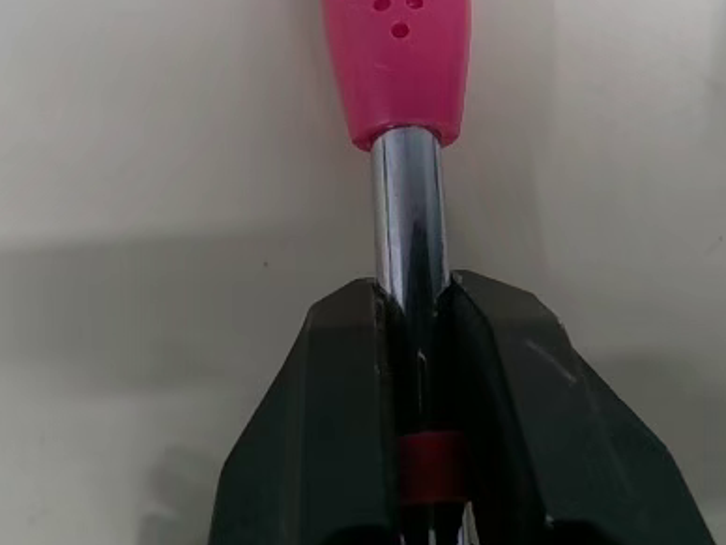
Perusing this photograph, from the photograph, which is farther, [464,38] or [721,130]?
[721,130]

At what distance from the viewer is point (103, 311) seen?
10.6 centimetres

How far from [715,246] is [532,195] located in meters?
0.031

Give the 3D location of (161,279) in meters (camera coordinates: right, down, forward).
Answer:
(-0.029, 0.001, 0.108)

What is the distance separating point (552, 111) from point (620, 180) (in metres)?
0.016

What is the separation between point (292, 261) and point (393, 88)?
0.100 ft

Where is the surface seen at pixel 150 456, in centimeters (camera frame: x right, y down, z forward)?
(-3.0, 2.6, 10.4)

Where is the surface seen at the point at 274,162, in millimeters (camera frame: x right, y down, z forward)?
(-14, -17, 113)

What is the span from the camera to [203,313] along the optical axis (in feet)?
0.352

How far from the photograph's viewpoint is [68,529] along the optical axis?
0.331 ft

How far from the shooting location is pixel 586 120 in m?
0.121

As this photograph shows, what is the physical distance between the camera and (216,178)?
111 mm

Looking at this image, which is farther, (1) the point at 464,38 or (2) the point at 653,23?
(2) the point at 653,23

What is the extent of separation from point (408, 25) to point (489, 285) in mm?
36

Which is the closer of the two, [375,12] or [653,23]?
[375,12]

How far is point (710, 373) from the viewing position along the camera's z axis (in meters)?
0.115

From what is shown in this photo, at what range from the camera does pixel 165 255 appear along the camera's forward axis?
0.355 ft

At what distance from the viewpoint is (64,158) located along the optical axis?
10.9cm

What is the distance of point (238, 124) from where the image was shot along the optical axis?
113mm

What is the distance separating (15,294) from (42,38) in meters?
0.041

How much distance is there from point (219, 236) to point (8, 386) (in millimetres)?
36
